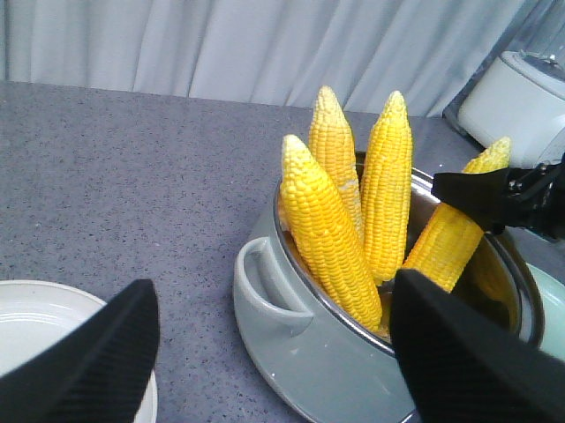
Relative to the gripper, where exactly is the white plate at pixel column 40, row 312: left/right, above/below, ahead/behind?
left: 180 millimeters, then down: 141 millimeters, then forward: 188 millimeters
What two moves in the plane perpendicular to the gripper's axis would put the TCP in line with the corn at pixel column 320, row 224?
right: 35 millimeters, then down: 61 millimeters
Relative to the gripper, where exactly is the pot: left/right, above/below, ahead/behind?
right: 43 millimeters, then down: 152 millimeters, then forward: 134 millimeters
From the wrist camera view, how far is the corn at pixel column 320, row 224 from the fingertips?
190 millimeters
